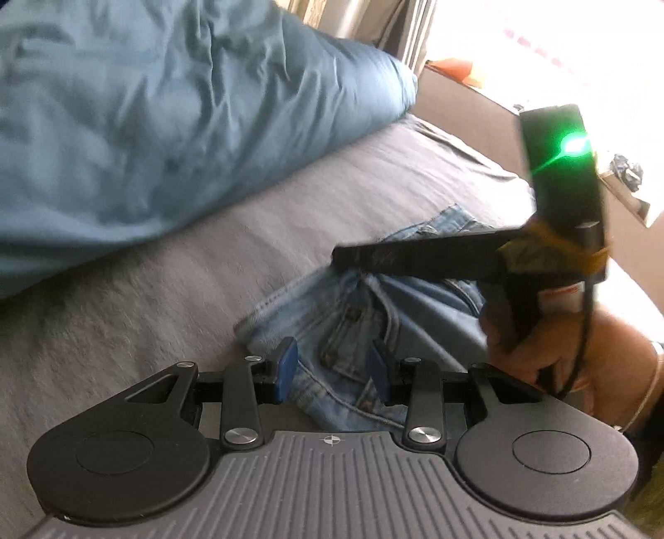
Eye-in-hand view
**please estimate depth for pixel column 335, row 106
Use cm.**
34.9 cm

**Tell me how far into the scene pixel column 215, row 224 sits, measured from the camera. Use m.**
0.266 m

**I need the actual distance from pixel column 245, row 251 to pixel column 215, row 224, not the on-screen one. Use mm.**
43 mm

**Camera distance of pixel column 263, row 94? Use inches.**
10.7 in

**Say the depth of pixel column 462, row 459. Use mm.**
51 mm

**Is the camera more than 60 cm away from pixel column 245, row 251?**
no

